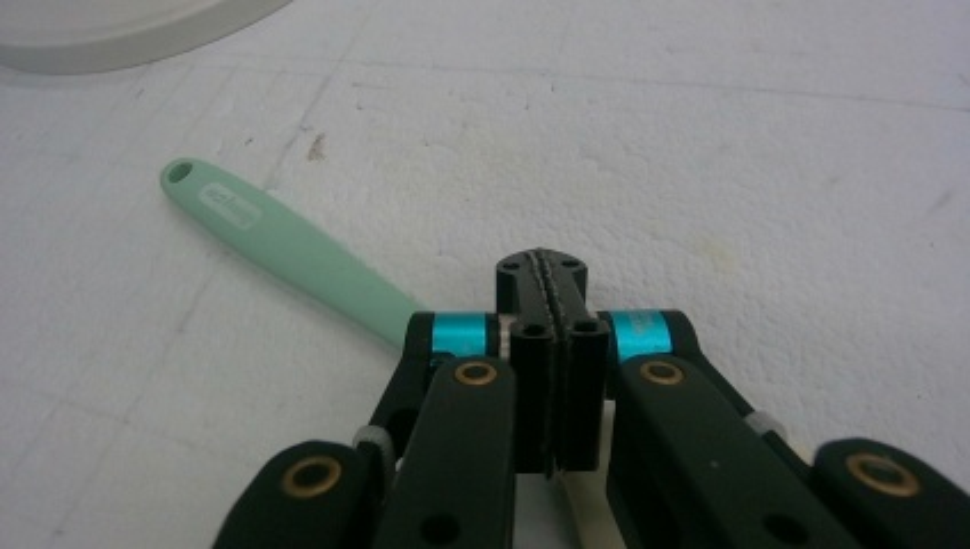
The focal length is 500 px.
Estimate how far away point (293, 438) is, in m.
0.11
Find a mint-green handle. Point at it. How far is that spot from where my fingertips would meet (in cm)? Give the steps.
Where the fingertips would meet: pixel (524, 302), depth ≈ 11.2 cm
Mint-green handle: pixel (291, 255), depth ≈ 13.1 cm
Forward = object depth − fingertip depth = 13.1 − 11.2 = 1.9 cm
Right of the fingertips ≈ -6.0 cm
Down from the fingertips ≈ -1.1 cm
Straight-line distance = √(forward² + right² + down²) = √(1.9² + (-6.0)² + (-1.1)²) = 6.4 cm
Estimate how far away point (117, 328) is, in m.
0.13
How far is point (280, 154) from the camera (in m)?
0.16
